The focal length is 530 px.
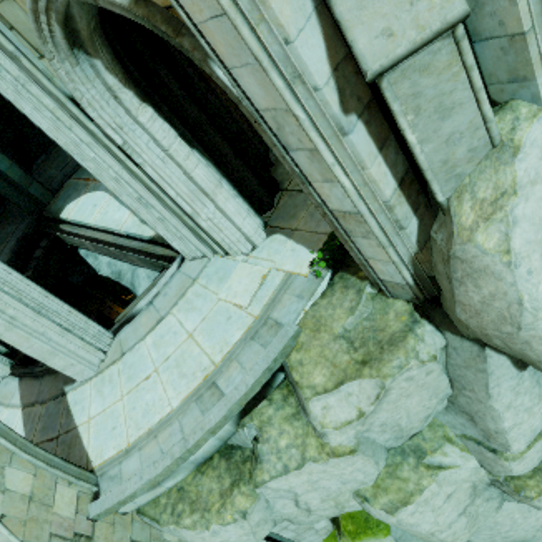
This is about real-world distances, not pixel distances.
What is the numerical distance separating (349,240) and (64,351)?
604 cm

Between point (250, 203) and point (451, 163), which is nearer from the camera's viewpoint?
point (451, 163)

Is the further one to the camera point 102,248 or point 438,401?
point 102,248

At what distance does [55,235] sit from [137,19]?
12.2 metres

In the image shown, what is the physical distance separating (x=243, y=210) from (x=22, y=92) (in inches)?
144

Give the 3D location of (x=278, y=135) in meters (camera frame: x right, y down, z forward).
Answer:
(0.06, -1.29, 5.45)

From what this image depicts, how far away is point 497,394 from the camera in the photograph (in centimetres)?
674

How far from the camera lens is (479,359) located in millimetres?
6560

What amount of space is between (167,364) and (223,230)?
252 cm

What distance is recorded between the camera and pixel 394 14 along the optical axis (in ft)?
13.6

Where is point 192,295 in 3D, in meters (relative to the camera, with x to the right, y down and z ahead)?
(-1.48, 0.50, 9.85)

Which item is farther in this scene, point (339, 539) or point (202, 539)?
point (339, 539)

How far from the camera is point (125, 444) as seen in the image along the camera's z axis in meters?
8.52

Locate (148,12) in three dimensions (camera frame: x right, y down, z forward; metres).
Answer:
(-1.08, -2.22, 4.93)

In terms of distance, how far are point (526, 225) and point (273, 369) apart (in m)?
4.09

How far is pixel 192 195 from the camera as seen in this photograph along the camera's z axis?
28.2 ft

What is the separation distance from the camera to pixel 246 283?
9051 millimetres

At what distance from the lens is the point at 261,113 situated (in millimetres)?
5279

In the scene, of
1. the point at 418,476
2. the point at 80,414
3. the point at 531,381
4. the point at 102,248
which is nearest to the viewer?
the point at 531,381

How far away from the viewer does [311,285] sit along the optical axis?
828 cm

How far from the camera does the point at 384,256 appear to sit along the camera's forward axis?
6469 mm

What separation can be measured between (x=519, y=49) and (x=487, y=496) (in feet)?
22.4

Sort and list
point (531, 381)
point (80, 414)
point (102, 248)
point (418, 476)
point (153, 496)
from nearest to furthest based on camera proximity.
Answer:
point (531, 381) < point (418, 476) < point (153, 496) < point (80, 414) < point (102, 248)
